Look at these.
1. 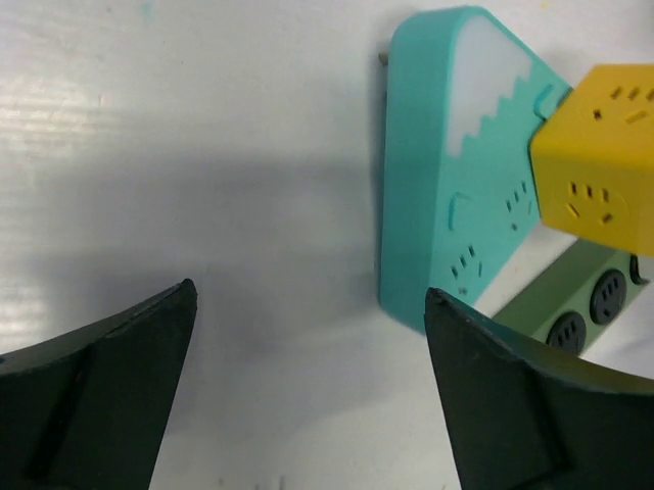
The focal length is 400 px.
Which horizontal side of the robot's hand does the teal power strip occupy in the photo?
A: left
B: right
B
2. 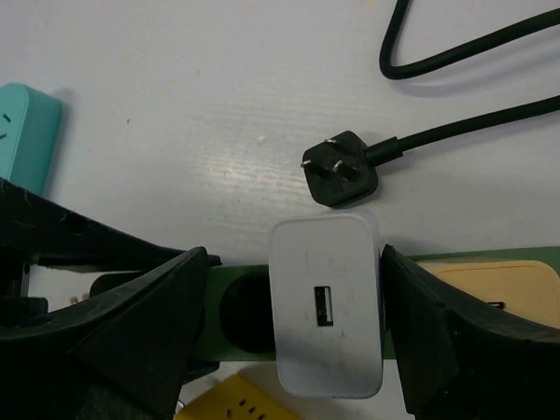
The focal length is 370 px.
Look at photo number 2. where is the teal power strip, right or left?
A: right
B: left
B
